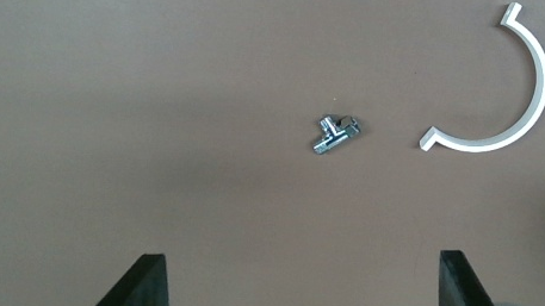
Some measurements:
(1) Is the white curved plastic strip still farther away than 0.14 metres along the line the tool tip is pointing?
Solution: Yes
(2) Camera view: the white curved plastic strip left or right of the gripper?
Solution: Right
